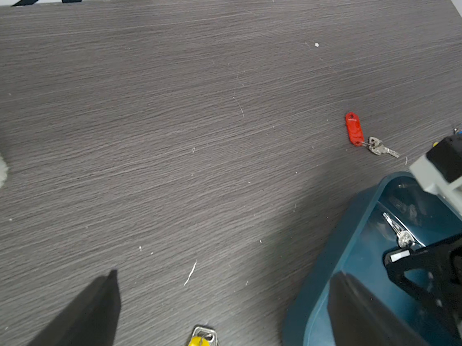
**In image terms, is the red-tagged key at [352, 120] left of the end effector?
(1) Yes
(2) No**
(2) No

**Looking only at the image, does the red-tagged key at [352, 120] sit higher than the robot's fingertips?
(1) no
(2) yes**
(2) yes

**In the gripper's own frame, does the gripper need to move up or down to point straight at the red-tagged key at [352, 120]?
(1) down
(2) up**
(1) down

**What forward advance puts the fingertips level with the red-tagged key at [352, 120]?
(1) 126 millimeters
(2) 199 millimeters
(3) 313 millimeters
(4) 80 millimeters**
(3) 313 millimeters

